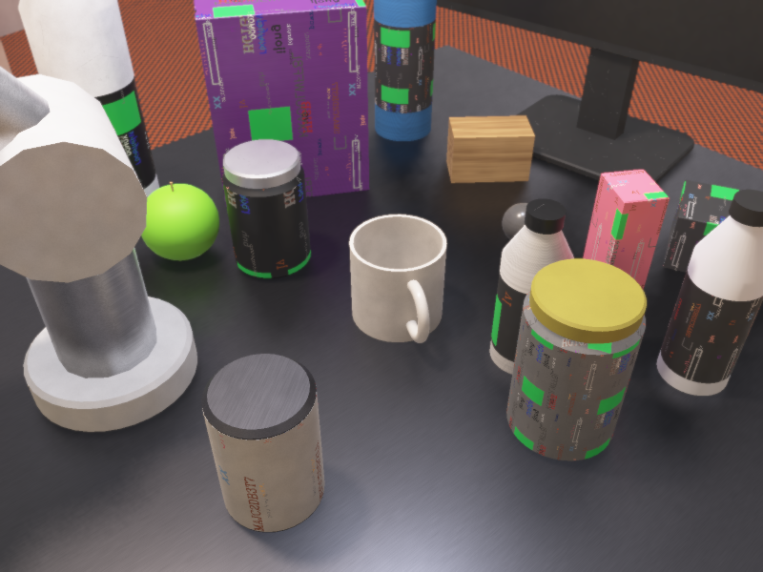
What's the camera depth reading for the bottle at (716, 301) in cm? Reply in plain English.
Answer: About 55.5cm.
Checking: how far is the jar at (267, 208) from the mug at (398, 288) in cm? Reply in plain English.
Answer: Just about 15.1cm.
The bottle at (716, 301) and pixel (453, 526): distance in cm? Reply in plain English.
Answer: It's about 26.0cm.
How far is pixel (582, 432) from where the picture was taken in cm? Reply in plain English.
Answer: Approximately 53.5cm.
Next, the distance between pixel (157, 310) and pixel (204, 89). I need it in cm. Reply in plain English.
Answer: Roughly 270.9cm in a straight line.
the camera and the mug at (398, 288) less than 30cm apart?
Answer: no
